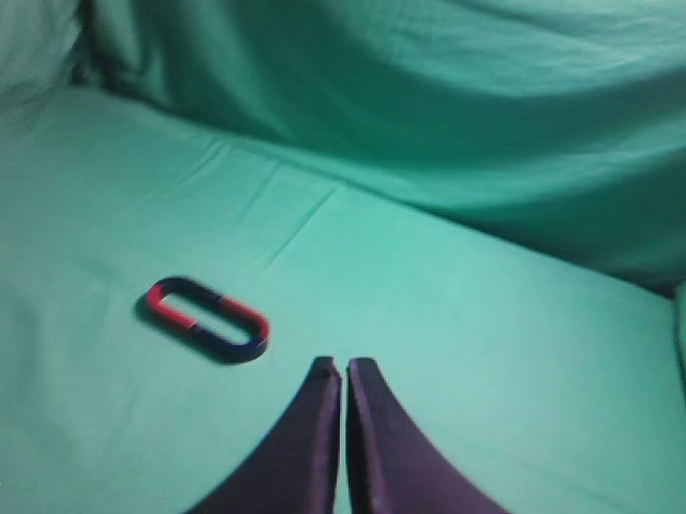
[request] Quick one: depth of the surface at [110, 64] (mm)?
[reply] 940 millimetres.
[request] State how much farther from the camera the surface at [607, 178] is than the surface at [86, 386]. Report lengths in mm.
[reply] 141 millimetres.
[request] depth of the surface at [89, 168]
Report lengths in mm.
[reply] 786 millimetres.
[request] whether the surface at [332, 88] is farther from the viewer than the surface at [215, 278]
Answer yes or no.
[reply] Yes.
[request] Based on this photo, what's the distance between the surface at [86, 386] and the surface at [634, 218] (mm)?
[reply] 665 millimetres.
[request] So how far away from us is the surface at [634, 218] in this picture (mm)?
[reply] 677 millimetres.
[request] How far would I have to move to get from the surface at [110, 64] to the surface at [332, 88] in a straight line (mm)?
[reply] 440 millimetres.
